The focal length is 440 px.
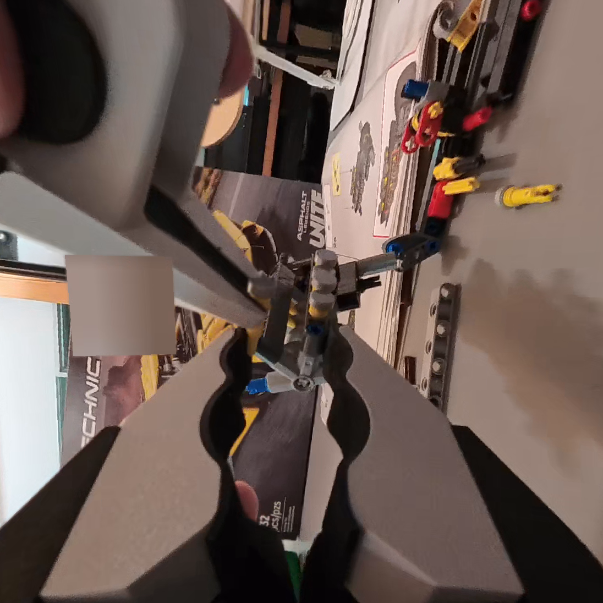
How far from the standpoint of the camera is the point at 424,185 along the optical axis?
0.804 feet

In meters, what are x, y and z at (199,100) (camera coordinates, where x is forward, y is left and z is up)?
(0.122, 0.026, 0.048)

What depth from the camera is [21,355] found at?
3.889m

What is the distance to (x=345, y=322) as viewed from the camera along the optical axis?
1.242 feet

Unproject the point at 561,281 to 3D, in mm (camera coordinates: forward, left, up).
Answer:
(131, -73, 4)

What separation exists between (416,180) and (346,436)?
18.8 centimetres

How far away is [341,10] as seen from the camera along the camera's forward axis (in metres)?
2.028

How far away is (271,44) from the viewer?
150.7 cm

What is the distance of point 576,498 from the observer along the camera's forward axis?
107mm

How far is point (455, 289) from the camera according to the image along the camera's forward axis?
19.4 cm

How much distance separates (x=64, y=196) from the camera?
97 mm

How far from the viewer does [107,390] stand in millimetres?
445

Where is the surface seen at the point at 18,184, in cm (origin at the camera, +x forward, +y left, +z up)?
(9.2, 5.7, 2.2)
